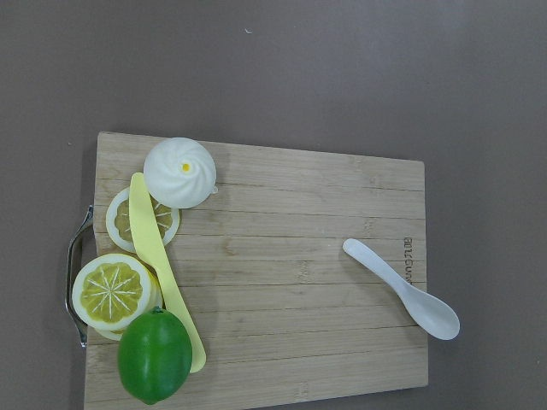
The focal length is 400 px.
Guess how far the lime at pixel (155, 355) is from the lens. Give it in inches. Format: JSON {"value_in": 11.4}
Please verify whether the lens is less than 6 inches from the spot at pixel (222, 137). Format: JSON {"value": false}
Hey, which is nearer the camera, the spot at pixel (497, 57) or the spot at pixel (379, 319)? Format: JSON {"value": "spot at pixel (379, 319)"}
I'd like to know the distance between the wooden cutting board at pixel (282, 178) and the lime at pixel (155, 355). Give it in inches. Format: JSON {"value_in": 7.6}
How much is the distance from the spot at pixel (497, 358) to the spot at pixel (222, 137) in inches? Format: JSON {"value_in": 15.7}
